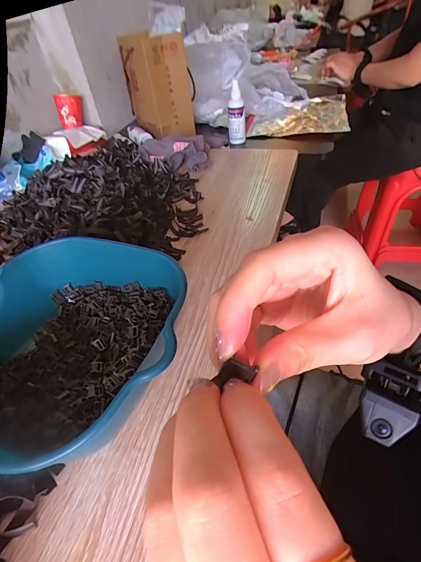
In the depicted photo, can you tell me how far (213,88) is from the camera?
3.018ft

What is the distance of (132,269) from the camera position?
0.347 m

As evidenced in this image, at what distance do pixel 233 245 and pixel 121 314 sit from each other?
0.642 feet

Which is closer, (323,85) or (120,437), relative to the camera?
(120,437)

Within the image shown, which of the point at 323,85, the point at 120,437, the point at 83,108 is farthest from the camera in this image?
the point at 323,85

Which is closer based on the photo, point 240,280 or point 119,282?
point 240,280

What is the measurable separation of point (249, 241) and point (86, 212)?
0.242 meters

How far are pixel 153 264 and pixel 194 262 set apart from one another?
11.6 cm

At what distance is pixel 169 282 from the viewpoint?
12.66 inches

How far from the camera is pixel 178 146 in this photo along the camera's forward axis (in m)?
0.630

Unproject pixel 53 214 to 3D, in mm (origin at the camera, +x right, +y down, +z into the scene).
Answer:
(-238, -101, 480)

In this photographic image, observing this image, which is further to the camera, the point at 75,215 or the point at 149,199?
the point at 149,199

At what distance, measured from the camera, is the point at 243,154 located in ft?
2.241

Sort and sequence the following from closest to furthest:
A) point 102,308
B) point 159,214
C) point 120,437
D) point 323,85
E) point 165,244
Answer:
point 120,437 → point 102,308 → point 165,244 → point 159,214 → point 323,85

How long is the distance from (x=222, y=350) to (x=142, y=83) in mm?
807

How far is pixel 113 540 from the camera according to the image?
22.6cm

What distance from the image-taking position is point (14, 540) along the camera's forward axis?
0.762 ft

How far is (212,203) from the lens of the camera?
1.772ft

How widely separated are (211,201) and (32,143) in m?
0.506

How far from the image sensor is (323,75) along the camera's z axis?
1075mm

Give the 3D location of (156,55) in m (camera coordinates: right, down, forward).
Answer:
(-0.116, -0.485, 0.681)

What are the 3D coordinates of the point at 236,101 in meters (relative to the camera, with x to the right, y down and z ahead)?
(0.058, -0.400, 0.705)

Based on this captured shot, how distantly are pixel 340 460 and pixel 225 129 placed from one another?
0.816m
